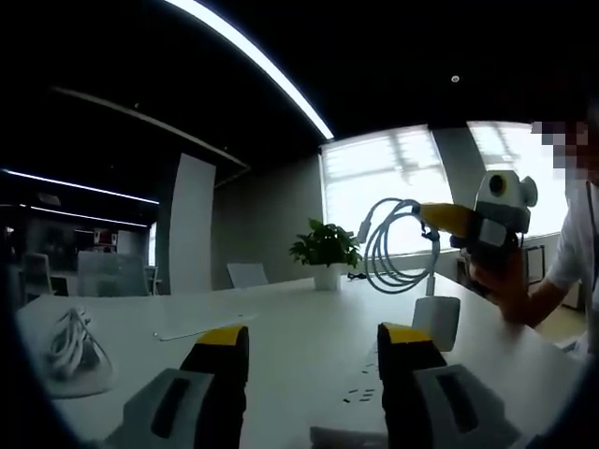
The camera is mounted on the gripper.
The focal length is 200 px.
Input: From where this photo was taken, how far away is the potted plant seen at column 326, row 248, in feet? Round it.
Output: 3
Input: From where this photo was taken, how far away is point column 295, row 186, in feet? Round it.
Output: 10
Input: From where this photo was taken, how far away is point column 224, row 204, in feet? Round it.
Output: 13
Input: From where this photo was taken, how far away is point column 317, row 228, in feet? Round it.
Output: 4
